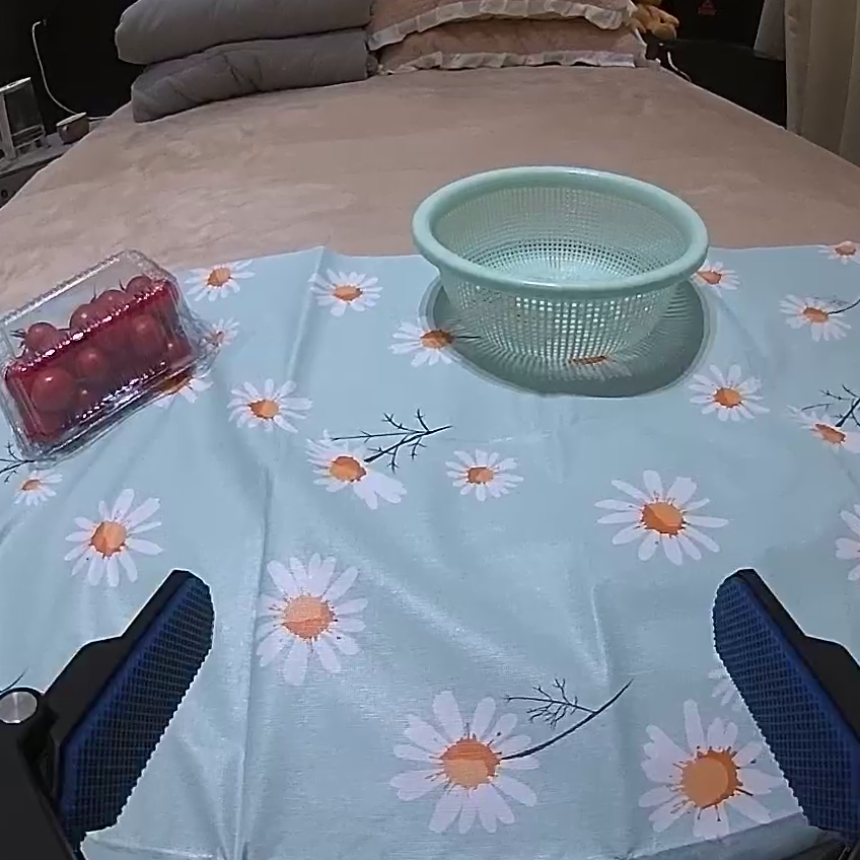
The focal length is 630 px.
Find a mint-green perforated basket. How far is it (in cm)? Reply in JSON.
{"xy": [560, 260], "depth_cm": 52.3}
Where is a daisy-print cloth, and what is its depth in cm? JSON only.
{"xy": [463, 735], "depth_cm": 23.4}
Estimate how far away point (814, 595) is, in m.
0.264
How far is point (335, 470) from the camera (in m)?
0.341
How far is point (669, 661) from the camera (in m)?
0.248
